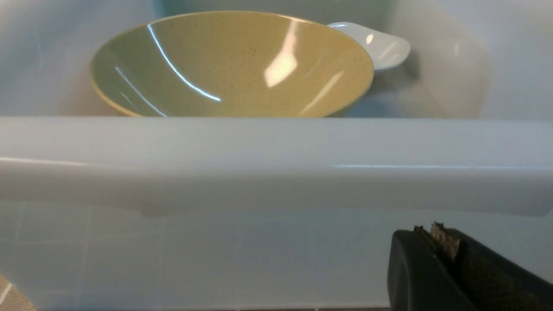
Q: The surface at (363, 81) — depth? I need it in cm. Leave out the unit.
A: 30.8
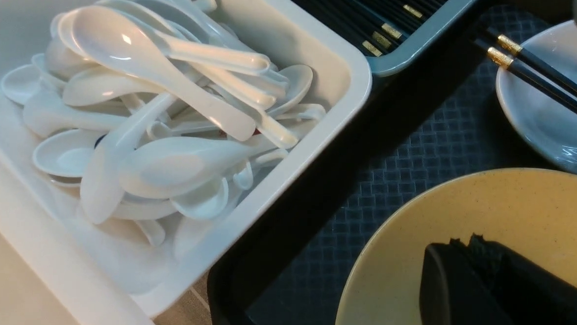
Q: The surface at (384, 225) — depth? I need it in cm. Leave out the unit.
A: 26.5
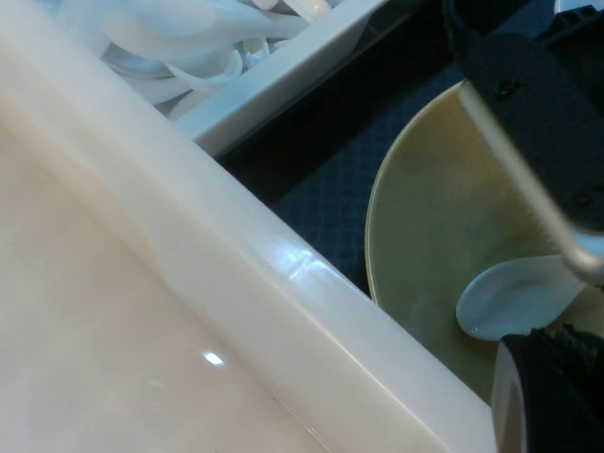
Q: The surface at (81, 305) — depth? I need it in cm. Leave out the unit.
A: 33.5
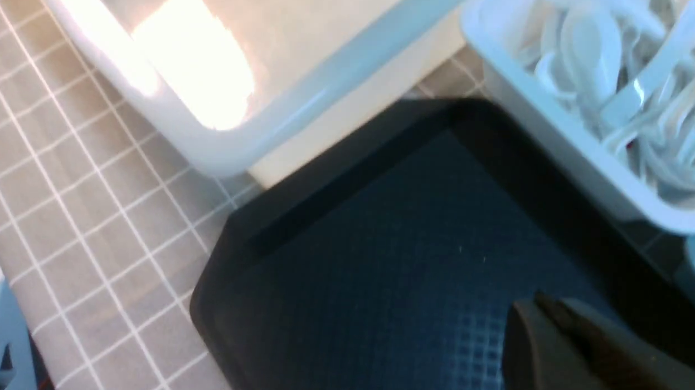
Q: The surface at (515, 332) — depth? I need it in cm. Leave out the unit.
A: 10.2
